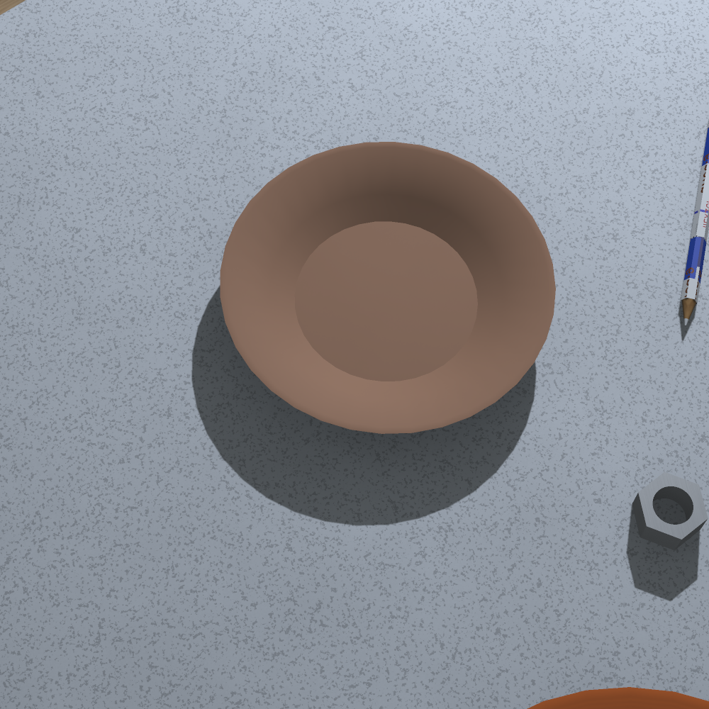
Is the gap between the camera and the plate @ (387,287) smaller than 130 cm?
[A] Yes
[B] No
A

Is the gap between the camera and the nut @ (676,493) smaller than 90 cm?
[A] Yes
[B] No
A

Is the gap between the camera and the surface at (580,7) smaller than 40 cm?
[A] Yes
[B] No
B

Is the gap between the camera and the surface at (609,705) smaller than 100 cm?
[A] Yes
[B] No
A

